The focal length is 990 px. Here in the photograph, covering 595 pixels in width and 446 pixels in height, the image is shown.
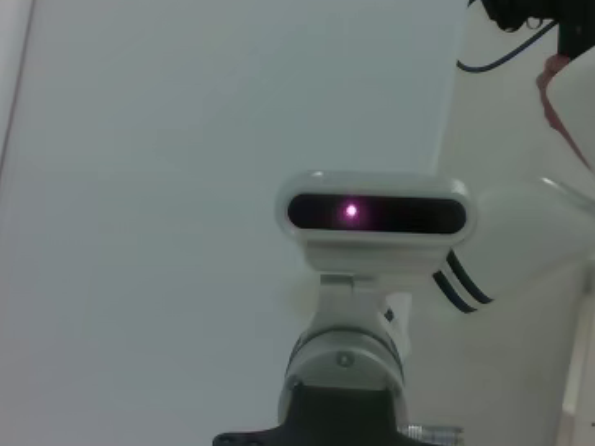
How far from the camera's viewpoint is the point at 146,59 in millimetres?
904

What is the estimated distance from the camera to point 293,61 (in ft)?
2.941

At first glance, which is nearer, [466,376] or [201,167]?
[201,167]

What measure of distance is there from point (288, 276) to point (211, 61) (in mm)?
208

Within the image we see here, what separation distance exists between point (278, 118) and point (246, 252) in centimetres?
12.4

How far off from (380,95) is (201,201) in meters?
0.186

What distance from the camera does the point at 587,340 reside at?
7.052 feet

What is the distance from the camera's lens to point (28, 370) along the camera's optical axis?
35.27 inches

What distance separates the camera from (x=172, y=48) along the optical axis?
90.3 centimetres

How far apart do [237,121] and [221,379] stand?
232 mm

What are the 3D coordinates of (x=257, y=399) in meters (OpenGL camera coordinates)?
(-0.036, -0.157, -0.885)

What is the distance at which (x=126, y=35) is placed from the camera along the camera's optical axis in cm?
90.7

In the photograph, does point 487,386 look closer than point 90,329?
No

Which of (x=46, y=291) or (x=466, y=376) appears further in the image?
(x=466, y=376)

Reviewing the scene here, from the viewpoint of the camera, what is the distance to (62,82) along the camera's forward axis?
908mm

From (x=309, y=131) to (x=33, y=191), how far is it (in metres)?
0.256

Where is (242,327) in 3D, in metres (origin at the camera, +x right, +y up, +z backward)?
(-0.049, -0.094, -0.887)

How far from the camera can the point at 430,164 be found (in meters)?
0.889

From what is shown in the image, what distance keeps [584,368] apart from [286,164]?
1.436 m

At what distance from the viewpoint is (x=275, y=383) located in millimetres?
884

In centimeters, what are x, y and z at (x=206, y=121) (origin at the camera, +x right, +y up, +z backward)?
(-8.2, 9.2, -89.8)
